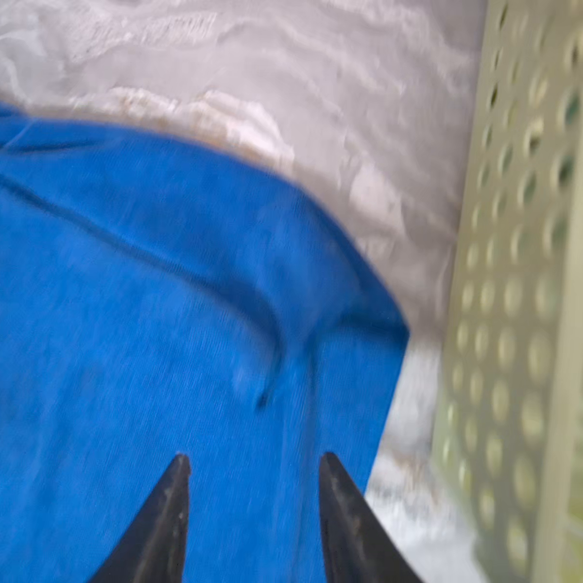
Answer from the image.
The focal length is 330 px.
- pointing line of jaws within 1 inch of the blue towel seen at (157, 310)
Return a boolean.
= False
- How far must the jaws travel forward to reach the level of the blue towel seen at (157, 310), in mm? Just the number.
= 88
